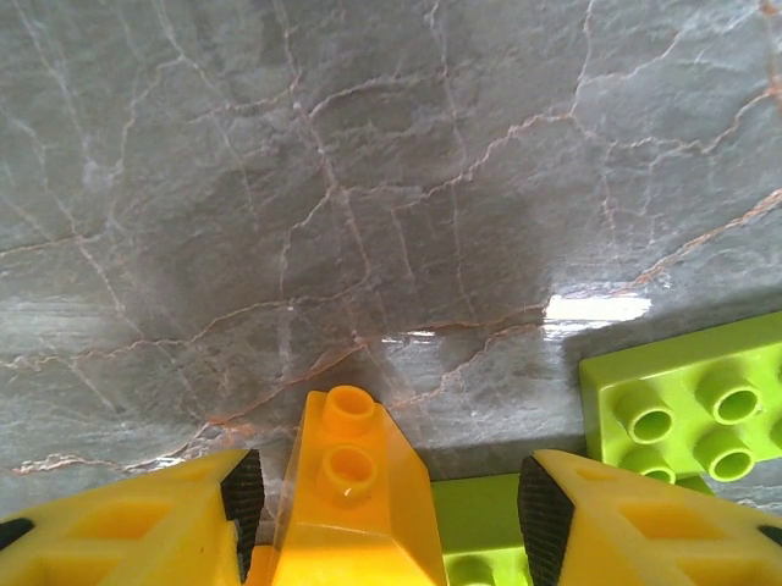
- Look at the lime green lego near (686,405): is the orange lego near (357,524) to its left or its right in the photo?
- Left
- Which direction on screen, down or up, brings the orange lego near (357,524) to the lime green lego near (686,405)?
- Up
